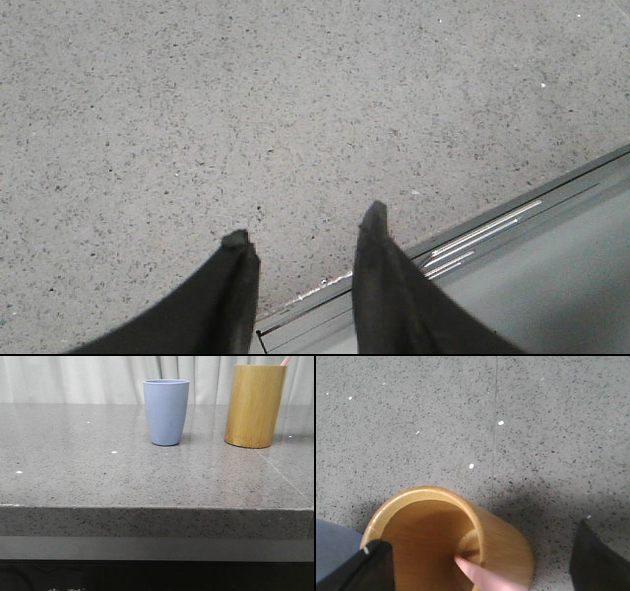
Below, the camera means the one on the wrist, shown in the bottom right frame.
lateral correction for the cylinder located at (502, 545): right
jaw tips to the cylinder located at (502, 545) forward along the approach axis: 7.1 cm
